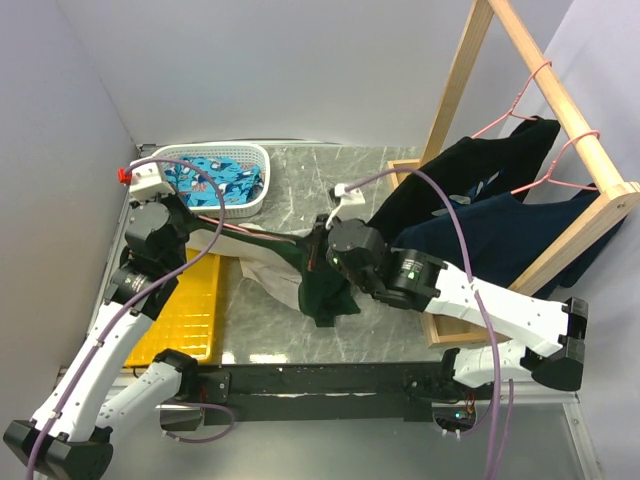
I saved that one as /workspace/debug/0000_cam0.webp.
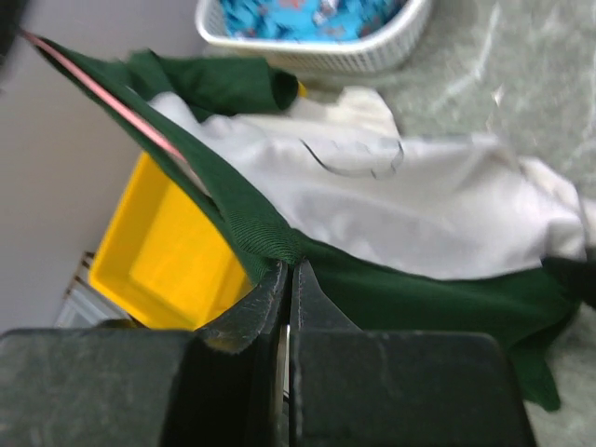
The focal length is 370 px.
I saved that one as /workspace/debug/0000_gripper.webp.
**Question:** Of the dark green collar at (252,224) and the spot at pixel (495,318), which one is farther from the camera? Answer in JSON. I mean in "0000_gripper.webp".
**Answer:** {"estimate": "spot at pixel (495,318)"}

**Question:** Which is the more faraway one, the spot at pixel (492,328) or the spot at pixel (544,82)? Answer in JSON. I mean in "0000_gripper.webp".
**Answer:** {"estimate": "spot at pixel (544,82)"}

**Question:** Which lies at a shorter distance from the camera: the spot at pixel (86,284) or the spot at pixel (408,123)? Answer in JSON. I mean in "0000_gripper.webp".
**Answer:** {"estimate": "spot at pixel (408,123)"}

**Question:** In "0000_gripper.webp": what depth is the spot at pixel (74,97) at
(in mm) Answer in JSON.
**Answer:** {"estimate_mm": 566}

